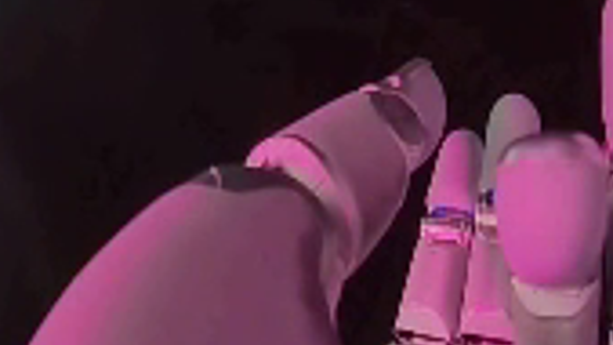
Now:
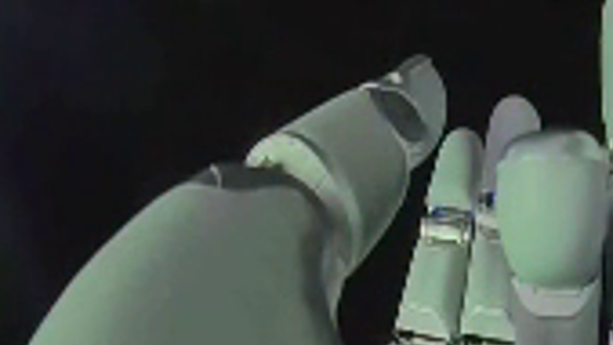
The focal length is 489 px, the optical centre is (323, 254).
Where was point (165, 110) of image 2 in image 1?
[163, 67]
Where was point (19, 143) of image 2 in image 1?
[19, 111]
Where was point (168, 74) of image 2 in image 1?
[165, 31]
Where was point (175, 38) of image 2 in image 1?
out of view
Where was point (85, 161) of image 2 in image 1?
[84, 123]
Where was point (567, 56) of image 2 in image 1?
out of view
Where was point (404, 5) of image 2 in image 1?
out of view
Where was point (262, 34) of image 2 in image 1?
out of view
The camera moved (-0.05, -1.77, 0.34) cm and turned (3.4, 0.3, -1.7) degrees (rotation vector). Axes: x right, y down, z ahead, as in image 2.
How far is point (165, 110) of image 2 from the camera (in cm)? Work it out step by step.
Same point in image 1: (163, 67)
Lens distortion: too large to triangulate
Depth by eye: about 70.3 cm
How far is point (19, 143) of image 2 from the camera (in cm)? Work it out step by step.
Same point in image 1: (19, 111)
Lens distortion: too large to triangulate
Depth by eye: about 79.5 cm
